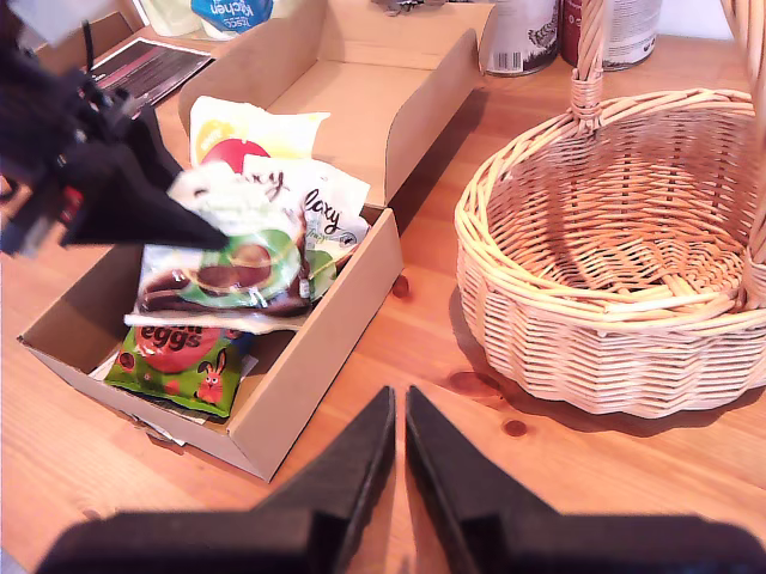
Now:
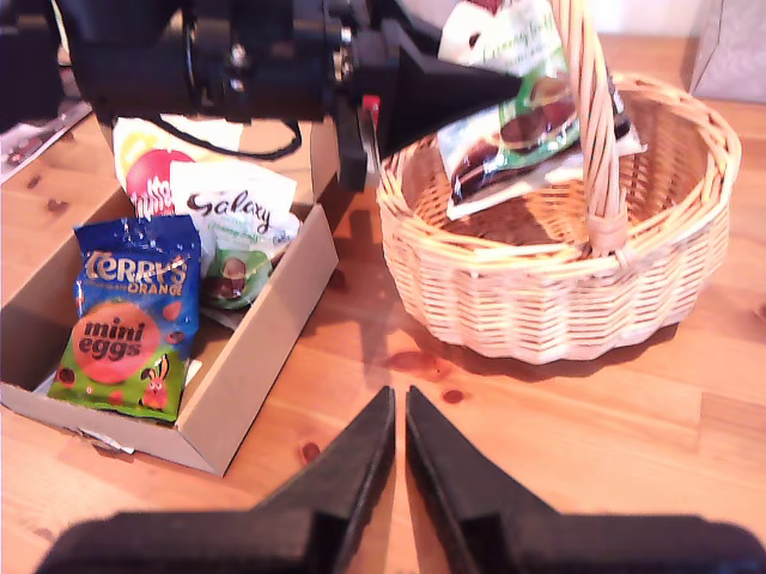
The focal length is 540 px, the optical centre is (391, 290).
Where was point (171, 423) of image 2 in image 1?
[223, 421]
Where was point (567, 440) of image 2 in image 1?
[640, 493]
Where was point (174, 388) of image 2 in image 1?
[229, 383]
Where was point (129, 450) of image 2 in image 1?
[180, 442]
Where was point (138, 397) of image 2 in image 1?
[193, 390]
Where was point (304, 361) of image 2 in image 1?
[360, 370]
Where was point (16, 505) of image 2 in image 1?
[67, 484]
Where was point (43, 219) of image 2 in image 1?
hidden
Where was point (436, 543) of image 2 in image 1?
on the gripper
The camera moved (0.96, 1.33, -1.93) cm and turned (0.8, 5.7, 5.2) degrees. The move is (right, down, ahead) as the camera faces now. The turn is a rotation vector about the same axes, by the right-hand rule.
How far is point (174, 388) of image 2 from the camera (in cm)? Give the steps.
Match in image 1: (229, 383)
Lens distortion: small
Without the rotation = (229, 383) rotated by (-0.8, -5.7, -5.2) degrees = (178, 412)
Parallax in y = 412 − 388 = 24 px
Pixels from centre = 412 − 290 = 122 px
Depth = (focal length × move down − pixels from centre × move ahead) ÷ parallax = (540 × 1.33 − 122 × (-1.93)) ÷ 24 = (718.2 − (-235.46)) ÷ 24 = 953.66 ÷ 24 = 39.7 cm
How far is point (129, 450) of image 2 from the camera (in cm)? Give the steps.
Match in image 1: (180, 442)
Lens distortion: small
Without the rotation = (180, 442) rotated by (-0.8, -5.7, -5.2) degrees = (130, 479)
Parallax in y = 479 − 450 = 29 px
Pixels from centre = 479 − 290 = 189 px
Depth = (focal length × move down − pixels from centre × move ahead) ÷ parallax = (540 × 1.33 − 189 × (-1.93)) ÷ 29 = (718.2 − (-364.77)) ÷ 29 = 1082.97 ÷ 29 = 37.3 cm
